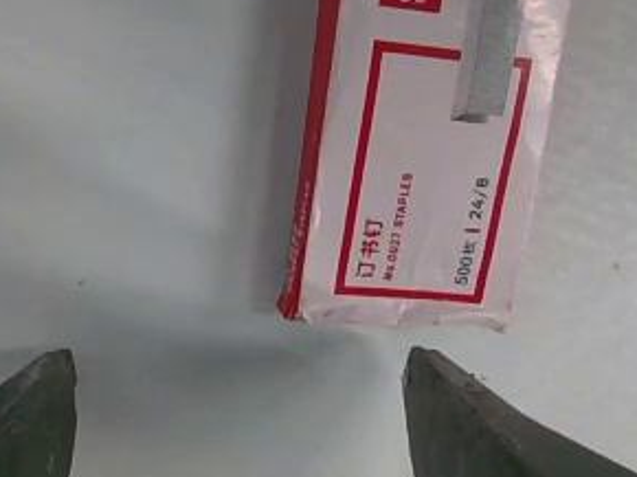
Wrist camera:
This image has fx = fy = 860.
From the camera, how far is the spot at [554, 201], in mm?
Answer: Around 165 millimetres
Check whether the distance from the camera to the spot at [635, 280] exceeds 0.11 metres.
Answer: Yes
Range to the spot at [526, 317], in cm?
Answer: Around 17 centimetres
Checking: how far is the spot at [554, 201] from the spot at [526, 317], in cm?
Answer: Around 2 centimetres
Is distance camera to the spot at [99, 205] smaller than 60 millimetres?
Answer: No
